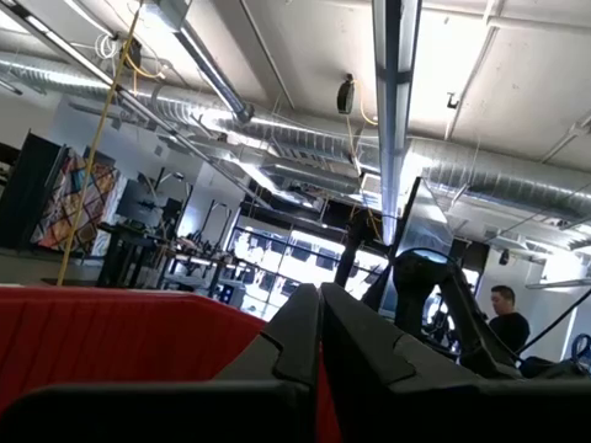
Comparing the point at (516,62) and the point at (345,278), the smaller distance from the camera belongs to the point at (345,278).
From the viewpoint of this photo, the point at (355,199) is 17.4 feet away.
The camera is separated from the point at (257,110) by 14.6 feet.
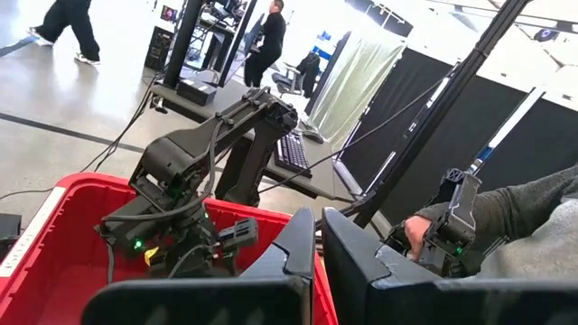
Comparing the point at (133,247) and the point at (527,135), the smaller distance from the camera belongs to the point at (133,247).
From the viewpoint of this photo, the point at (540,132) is 6.7 feet away.
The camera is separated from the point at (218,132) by 1.5 feet.
